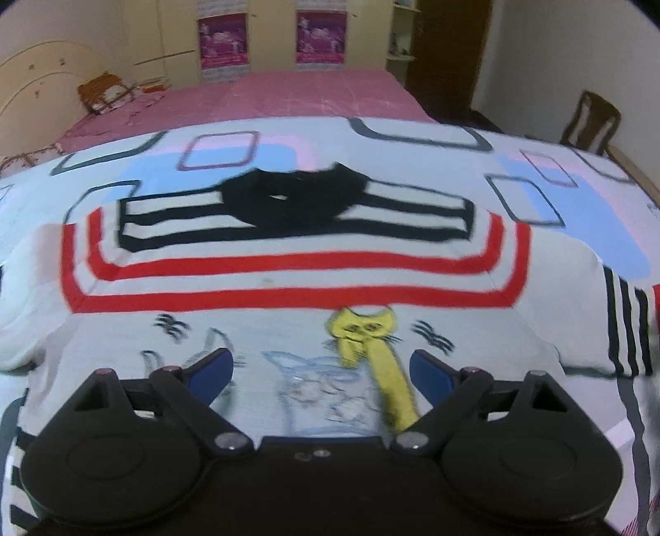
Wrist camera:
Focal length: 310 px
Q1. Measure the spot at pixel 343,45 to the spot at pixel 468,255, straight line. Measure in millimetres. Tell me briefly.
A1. 2404 mm or so.

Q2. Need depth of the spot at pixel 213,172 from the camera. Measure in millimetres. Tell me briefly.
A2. Approximately 344 mm.

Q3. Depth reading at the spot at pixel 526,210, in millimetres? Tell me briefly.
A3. It's about 328 mm away.

